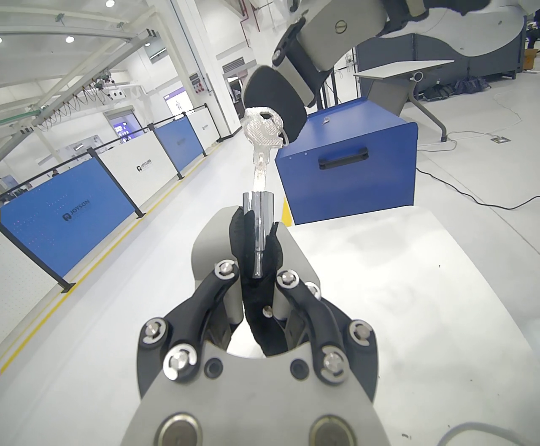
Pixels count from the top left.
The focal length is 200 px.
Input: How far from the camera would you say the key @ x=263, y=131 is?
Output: 0.13 m
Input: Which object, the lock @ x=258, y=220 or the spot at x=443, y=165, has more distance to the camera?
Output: the spot at x=443, y=165
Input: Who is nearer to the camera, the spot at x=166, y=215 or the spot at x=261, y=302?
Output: the spot at x=261, y=302
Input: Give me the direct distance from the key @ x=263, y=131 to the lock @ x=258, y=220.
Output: 0.06 m
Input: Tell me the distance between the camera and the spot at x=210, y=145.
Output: 5.71 m
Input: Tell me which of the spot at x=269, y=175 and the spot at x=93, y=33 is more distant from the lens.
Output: the spot at x=93, y=33
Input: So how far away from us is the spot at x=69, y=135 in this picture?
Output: 4.60 m
